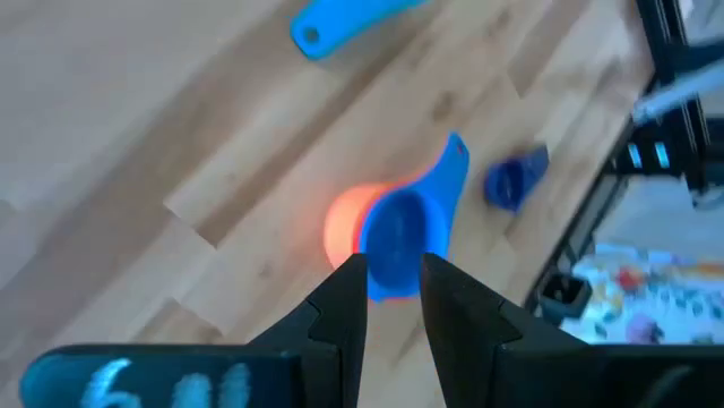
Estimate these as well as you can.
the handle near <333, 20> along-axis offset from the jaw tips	19.3 centimeters
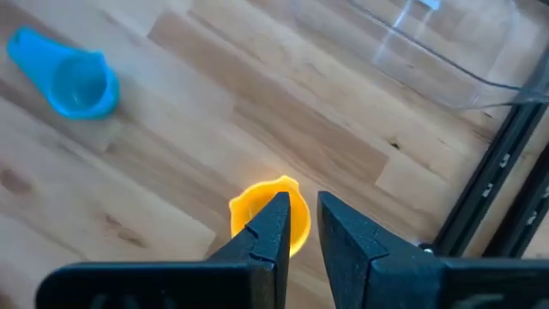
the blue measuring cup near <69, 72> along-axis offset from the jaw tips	17.7 centimeters
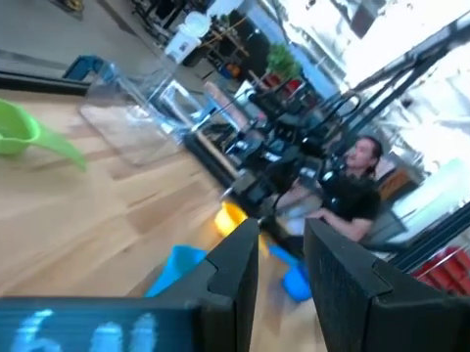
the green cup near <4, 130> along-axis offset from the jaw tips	26.2 centimeters
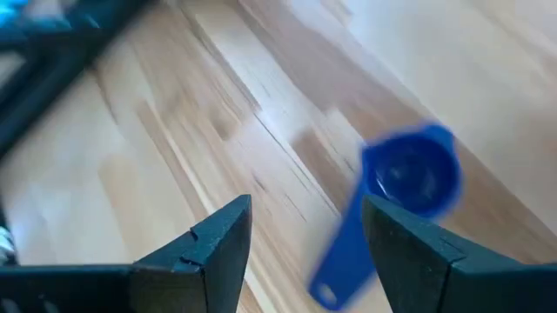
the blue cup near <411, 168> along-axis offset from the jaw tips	6.8 centimeters
